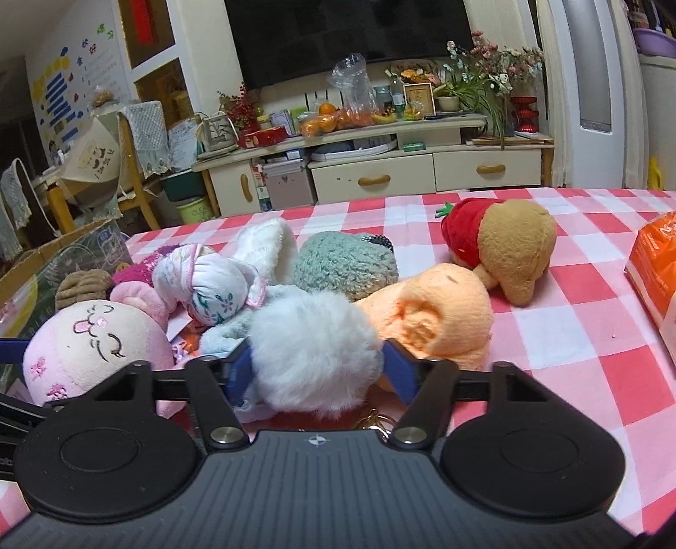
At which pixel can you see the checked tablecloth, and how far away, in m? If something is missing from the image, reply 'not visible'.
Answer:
(570, 304), 0.207m
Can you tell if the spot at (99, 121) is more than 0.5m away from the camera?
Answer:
Yes
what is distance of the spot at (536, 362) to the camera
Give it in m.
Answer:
0.176m
